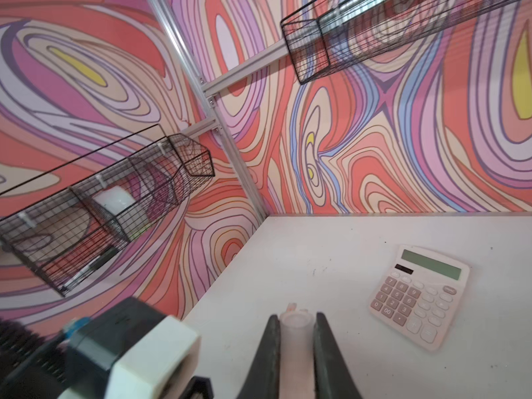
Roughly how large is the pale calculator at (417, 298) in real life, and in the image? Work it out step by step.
Actual span ≈ 14.8 cm
Edge pixels: (399, 332), (441, 254)
Span in pixels = √((441 - 399)² + (332 - 254)²) = 89 px
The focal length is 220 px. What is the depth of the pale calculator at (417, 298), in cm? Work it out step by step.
Distance = focal length × actual span / span in pixels = 220 × 14.8 / 89 = 36.6 cm
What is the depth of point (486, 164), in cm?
47.2
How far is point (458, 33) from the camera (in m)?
0.396
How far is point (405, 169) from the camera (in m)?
0.560
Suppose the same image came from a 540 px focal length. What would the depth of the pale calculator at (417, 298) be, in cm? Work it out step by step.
Distance = focal length × actual span / span in pixels = 540 × 14.8 / 89 = 89.8 cm
